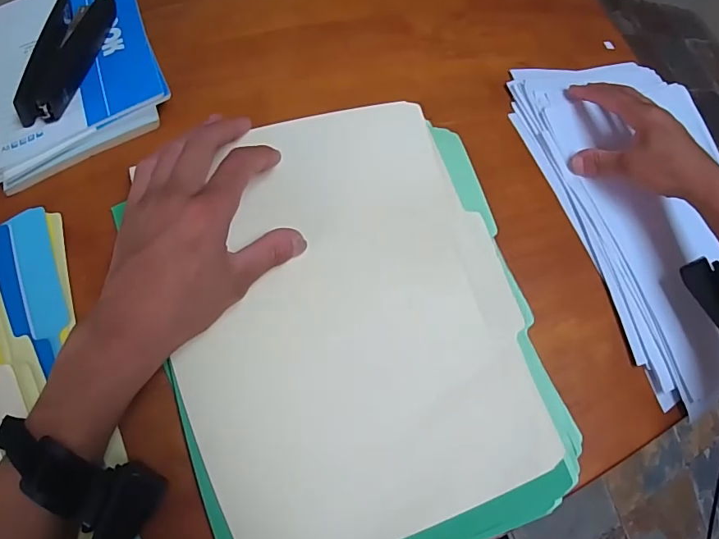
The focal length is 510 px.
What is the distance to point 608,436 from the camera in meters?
0.34

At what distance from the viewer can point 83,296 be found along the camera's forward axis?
1.003 feet

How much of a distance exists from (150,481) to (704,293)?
1.407 ft

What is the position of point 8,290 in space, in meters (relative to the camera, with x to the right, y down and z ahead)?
(-0.251, 0.003, 0.294)

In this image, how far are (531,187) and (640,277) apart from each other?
12.2cm

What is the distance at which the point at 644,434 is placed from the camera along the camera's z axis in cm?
34.8

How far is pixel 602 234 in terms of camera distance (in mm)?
394

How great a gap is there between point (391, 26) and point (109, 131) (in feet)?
0.87

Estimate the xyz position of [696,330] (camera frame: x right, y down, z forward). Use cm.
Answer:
(30.2, 4.6, 37.9)

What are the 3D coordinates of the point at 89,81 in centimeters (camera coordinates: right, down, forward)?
(-21.3, -15.3, 33.5)

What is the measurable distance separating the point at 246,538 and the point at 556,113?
1.404 ft

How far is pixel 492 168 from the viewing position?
39.9 centimetres

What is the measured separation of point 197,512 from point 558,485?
23.9cm

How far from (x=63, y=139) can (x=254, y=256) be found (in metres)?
0.18

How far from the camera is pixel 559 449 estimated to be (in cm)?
31.0

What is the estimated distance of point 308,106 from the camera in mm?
387

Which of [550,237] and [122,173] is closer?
[122,173]

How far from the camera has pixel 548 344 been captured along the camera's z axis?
13.94 inches

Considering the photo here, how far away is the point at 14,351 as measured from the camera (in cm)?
27.9
